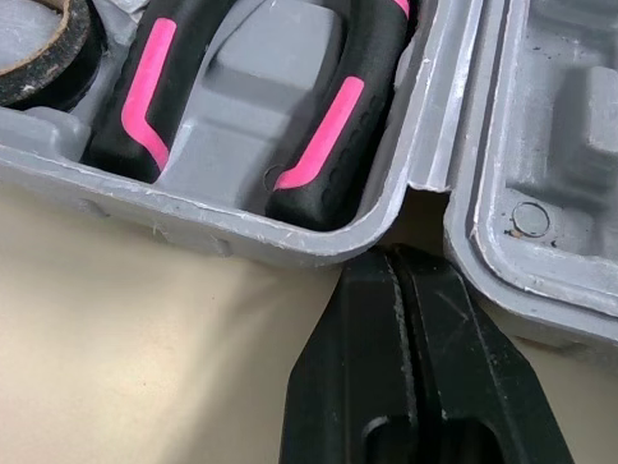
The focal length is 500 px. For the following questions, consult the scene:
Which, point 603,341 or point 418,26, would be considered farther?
point 418,26

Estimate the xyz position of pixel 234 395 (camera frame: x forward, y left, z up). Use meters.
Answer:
(0.094, 0.013, -0.030)

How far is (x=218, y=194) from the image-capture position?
0.10 metres

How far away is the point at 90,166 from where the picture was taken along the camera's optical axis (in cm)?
8.6

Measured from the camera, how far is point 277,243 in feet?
0.25

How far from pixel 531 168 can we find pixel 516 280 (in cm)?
3.9

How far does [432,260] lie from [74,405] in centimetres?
7.0

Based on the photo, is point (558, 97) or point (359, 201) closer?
point (359, 201)

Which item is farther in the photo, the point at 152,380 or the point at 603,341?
the point at 152,380

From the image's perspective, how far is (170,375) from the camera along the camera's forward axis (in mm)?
97

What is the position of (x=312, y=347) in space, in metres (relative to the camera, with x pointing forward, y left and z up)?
(0.071, -0.001, -0.016)

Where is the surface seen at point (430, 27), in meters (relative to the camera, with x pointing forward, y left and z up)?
(0.095, -0.024, 0.040)

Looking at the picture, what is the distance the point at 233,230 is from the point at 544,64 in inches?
3.46

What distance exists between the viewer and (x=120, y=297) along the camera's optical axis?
0.10 metres

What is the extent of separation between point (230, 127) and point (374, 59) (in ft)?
0.11

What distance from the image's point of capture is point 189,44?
9.9cm

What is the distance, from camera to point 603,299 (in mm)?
73

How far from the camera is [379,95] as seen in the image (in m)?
0.09

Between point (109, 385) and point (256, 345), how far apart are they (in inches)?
1.10

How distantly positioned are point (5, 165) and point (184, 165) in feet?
0.10

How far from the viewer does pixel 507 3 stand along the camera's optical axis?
3.88 inches
